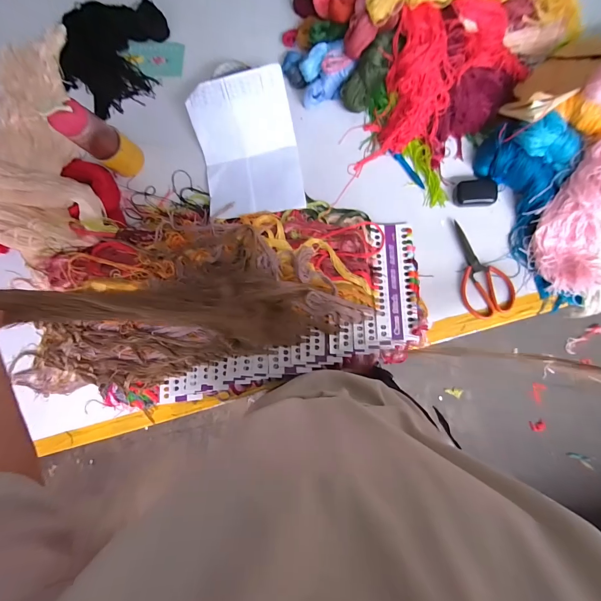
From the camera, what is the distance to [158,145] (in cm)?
72.4

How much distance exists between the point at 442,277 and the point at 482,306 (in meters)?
0.096

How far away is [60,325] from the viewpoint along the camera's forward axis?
2.261ft

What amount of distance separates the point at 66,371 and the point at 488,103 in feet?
3.535

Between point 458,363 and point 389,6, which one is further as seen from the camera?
point 458,363

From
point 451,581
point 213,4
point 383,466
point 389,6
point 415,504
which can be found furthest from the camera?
point 213,4

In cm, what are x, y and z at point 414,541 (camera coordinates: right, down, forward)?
(6.7, 14.1, 17.6)

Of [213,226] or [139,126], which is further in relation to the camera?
[139,126]

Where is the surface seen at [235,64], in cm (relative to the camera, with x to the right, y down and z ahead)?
(-13.7, -49.6, 63.3)

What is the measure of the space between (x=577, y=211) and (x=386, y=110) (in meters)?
0.411

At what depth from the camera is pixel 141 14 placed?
71.3cm

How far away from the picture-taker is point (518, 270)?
0.617 metres

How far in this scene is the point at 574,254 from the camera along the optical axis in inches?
22.05

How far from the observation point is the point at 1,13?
2.601 ft

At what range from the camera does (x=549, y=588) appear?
166 millimetres

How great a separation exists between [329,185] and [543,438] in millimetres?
1322

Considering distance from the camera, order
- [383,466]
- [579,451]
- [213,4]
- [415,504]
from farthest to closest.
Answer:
[579,451] > [213,4] > [383,466] > [415,504]

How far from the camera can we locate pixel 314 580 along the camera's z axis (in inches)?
6.23

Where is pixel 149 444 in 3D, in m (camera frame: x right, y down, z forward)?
(-0.683, 0.654, 1.365)

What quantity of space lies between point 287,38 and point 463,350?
1169mm

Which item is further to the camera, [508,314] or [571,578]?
[508,314]

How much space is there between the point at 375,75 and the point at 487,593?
29.48 inches

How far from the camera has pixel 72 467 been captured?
1.394m
